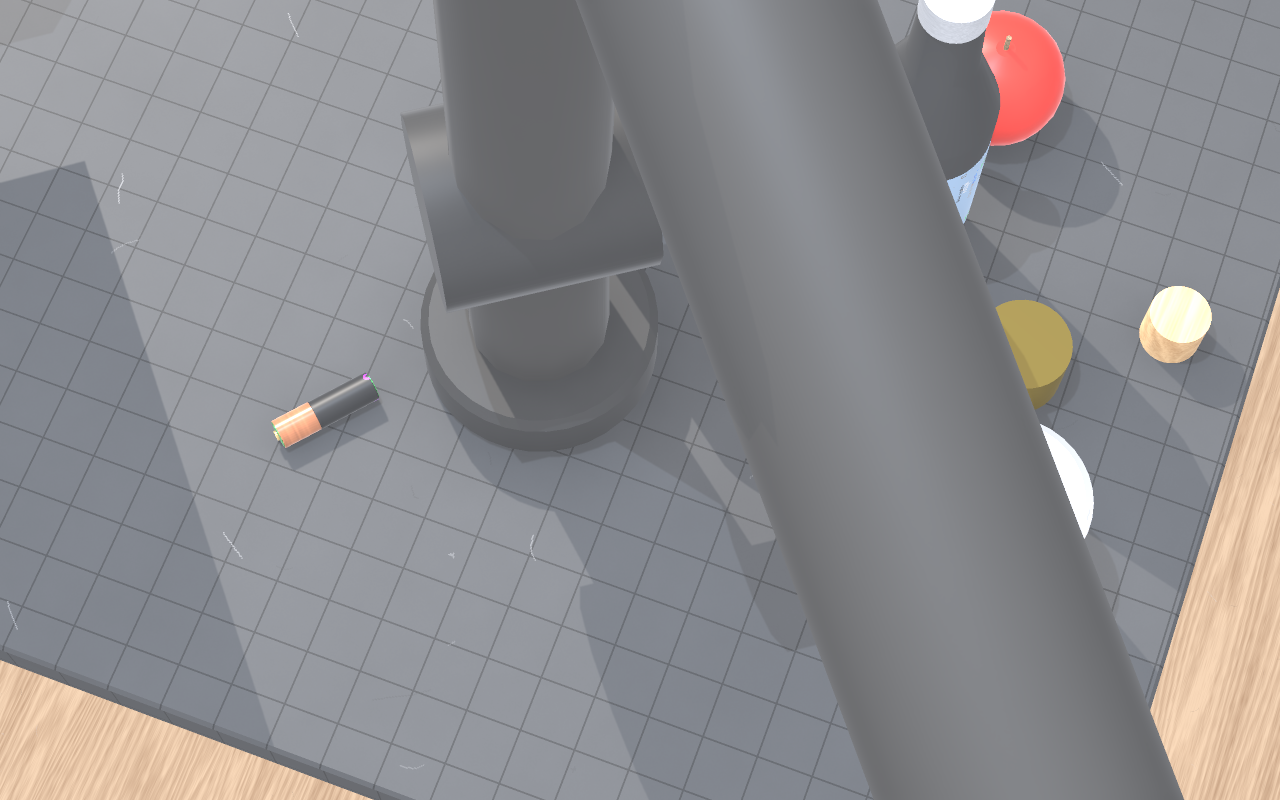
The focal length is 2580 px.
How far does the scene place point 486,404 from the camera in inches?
46.49

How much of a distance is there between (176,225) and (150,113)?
63 mm

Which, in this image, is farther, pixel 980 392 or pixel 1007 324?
pixel 1007 324

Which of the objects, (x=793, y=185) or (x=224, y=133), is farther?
(x=224, y=133)

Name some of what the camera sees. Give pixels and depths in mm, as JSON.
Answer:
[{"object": "battery", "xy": [325, 410], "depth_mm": 1201}]

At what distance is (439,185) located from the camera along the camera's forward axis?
1.022 meters

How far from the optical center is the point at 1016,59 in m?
1.220

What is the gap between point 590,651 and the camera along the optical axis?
3.858 ft

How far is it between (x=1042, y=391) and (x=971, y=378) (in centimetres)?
65.3

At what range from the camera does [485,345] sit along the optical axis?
1.173 metres

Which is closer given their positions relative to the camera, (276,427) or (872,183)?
(872,183)

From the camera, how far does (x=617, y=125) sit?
1033mm

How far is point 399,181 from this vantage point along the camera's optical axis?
1259 mm

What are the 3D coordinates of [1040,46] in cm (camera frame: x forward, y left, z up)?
(122.6, -19.1, 16.8)

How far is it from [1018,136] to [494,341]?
280 mm

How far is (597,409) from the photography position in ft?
3.879

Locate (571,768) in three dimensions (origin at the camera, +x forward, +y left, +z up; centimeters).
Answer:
(115.7, 3.1, -16.5)

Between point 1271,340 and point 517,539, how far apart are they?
0.912m
